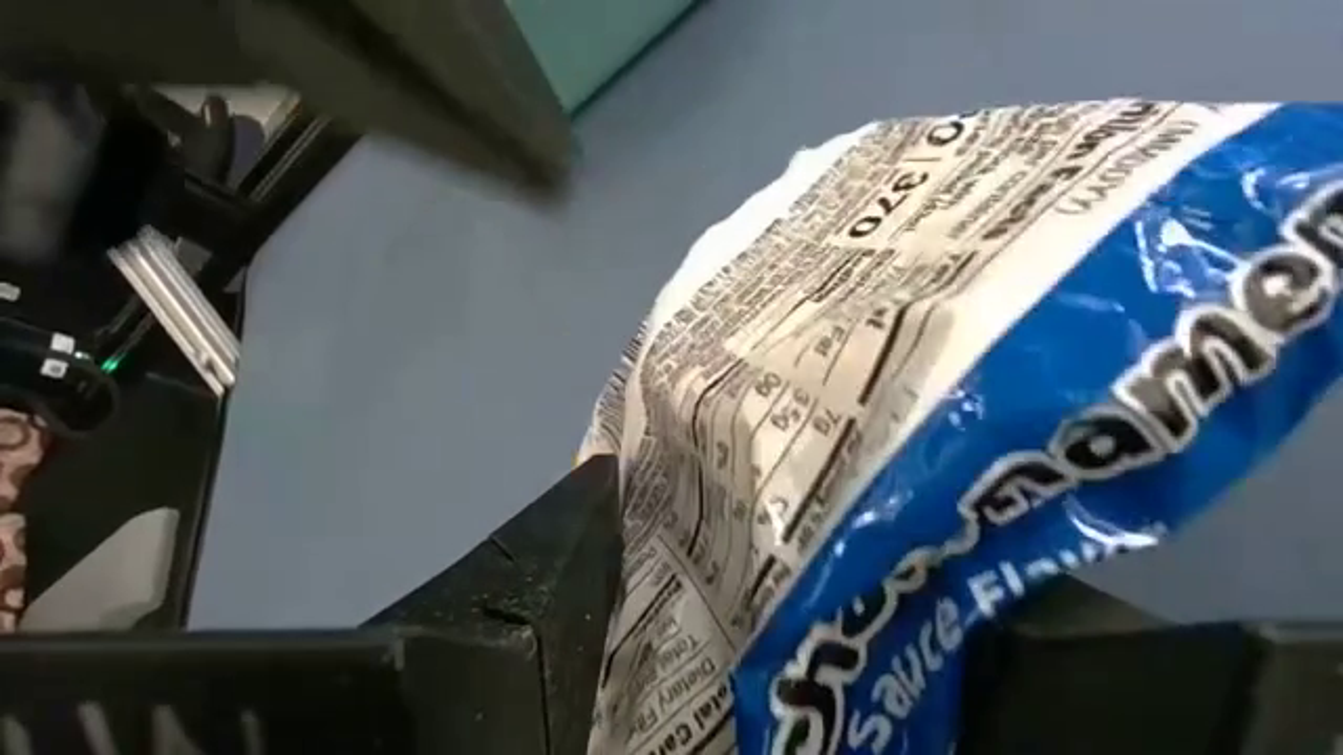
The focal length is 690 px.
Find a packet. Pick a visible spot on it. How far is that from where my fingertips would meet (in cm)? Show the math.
Where the fingertips would meet: at (731, 492), depth ~ 10.9 cm
Packet: at (987, 344), depth ~ 5.9 cm
Forward = object depth - fingertip depth = 5.9 - 10.9 = -5.0 cm
Right of the fingertips ~ 1.7 cm
Down from the fingertips ~ -2.1 cm
Distance = sqrt(forward**2 + right**2 + down**2) = sqrt((-5.0)**2 + 1.7**2 + (-2.1)**2) = 5.7 cm
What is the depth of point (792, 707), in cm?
6.2
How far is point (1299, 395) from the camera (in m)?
0.055
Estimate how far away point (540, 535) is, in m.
0.078
